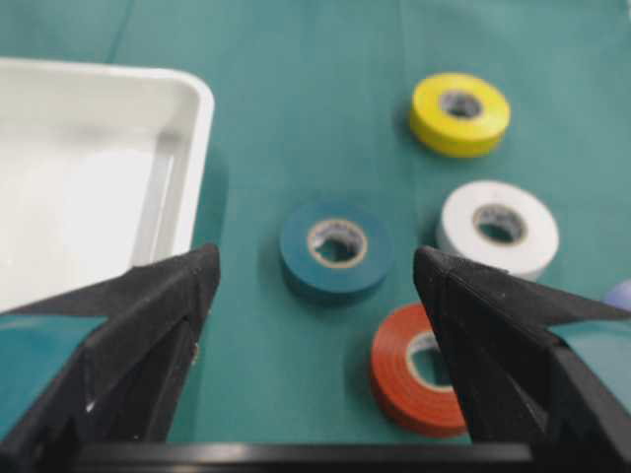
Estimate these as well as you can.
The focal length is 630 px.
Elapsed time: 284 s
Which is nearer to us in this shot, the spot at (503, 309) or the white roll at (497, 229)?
spot at (503, 309)
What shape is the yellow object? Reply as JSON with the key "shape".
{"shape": "ring"}
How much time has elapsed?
284 seconds
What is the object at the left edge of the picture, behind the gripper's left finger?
It is a white tray with raised sides.
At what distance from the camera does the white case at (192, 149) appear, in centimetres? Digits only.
38.3
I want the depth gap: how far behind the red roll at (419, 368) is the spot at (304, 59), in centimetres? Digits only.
16.6
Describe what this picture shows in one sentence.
A gripper with two dark fingers is held over a green surface with several coloured rolls of tape and a white container on it.
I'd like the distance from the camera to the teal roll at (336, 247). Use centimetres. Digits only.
40.1
